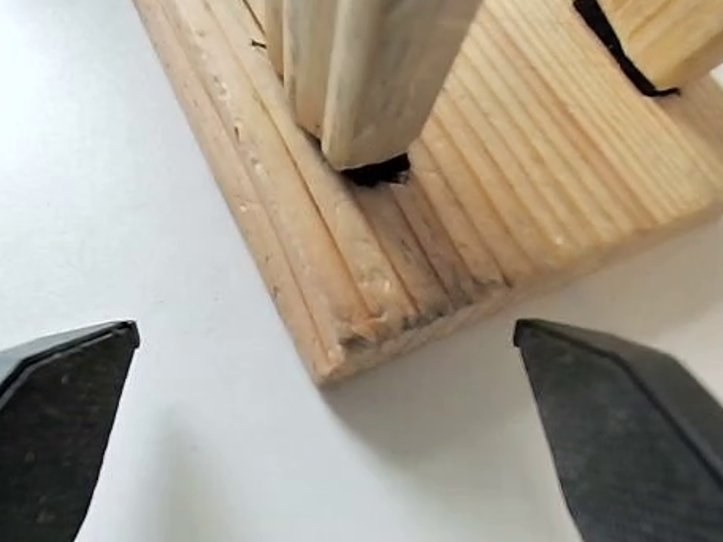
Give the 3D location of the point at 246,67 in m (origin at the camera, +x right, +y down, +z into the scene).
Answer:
(-0.029, -0.050, 0.123)

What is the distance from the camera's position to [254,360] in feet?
0.39

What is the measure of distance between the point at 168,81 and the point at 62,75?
0.098ft

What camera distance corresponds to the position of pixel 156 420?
4.23 inches

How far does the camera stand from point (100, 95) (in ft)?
0.47

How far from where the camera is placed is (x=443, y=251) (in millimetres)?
113

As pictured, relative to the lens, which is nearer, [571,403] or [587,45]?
[571,403]

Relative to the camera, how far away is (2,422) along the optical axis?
0.06 m

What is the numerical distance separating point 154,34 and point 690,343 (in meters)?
0.19

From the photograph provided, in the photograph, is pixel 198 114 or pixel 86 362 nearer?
pixel 86 362

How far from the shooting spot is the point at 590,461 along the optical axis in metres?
0.07

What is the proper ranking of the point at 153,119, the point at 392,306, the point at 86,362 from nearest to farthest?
the point at 86,362, the point at 392,306, the point at 153,119

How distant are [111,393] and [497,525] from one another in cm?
9.2

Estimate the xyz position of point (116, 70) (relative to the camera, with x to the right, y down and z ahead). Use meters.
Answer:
(-0.074, -0.060, 0.147)

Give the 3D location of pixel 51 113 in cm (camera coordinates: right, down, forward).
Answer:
(-8.7, -4.4, 13.6)

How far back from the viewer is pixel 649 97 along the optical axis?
0.15 metres

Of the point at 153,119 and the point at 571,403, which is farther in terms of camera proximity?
the point at 153,119

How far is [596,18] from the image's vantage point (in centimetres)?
16.7

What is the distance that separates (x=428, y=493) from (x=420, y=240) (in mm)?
61

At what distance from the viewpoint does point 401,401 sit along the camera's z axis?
4.73 inches

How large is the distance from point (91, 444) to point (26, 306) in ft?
0.17

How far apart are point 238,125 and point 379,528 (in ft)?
0.33

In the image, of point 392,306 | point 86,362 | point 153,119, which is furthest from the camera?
point 153,119
